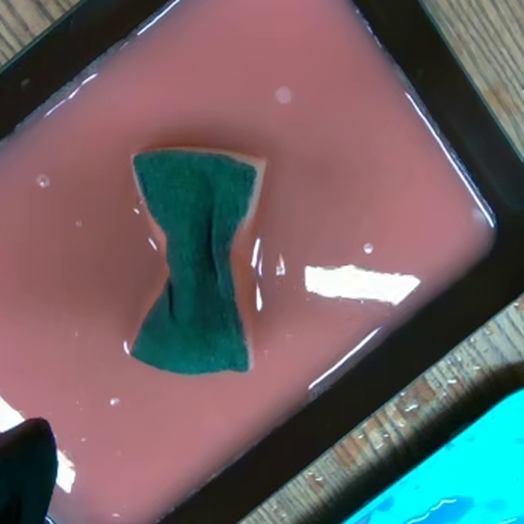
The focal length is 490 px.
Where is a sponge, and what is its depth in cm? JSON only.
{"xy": [197, 260], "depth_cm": 19.3}
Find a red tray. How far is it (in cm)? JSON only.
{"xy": [384, 136], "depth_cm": 21.8}
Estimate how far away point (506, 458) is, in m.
0.260
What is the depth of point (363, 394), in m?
0.217
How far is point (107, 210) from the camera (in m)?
0.209
